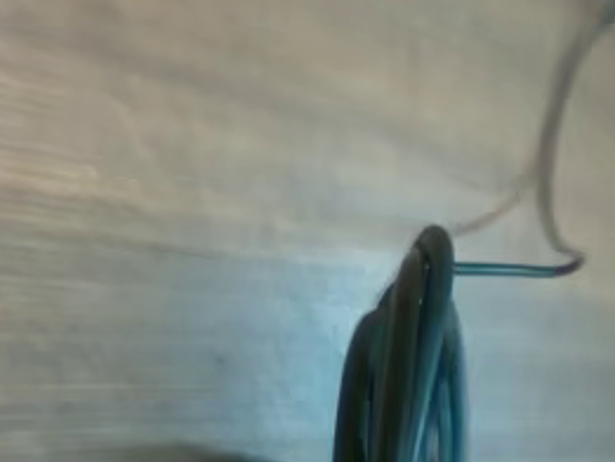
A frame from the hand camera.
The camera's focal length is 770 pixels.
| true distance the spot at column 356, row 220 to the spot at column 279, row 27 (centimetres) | 7.6 |
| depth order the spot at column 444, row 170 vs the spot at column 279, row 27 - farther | spot at column 444, row 170 |
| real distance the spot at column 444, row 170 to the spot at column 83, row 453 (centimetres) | 18.6 |
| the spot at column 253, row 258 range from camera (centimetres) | 27.0 |
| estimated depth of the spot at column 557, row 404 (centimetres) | 37.3 |
